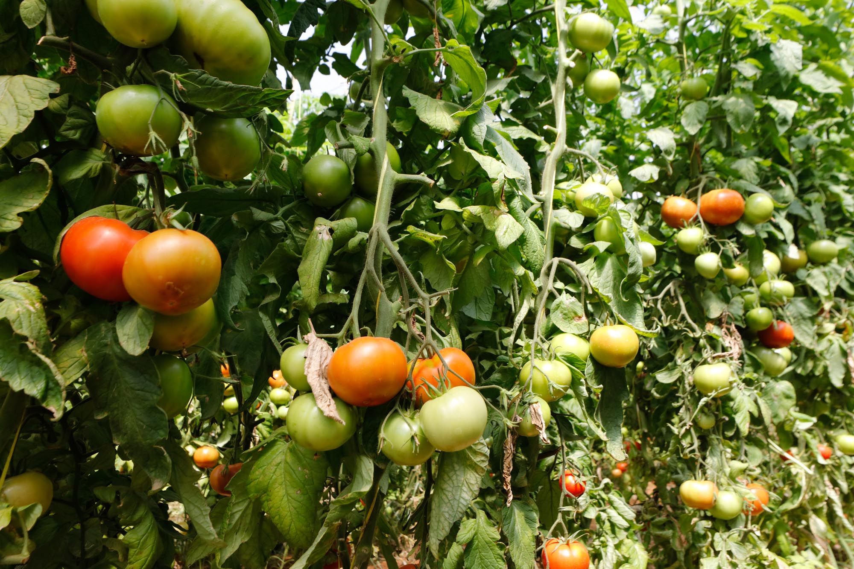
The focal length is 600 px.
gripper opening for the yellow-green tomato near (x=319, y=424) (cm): 6.1
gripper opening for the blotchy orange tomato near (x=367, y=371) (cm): 6.8
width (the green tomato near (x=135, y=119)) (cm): 6.8
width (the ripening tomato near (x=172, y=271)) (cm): 7.4
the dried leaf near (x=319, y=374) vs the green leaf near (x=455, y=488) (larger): green leaf
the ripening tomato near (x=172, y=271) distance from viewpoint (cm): 43.8
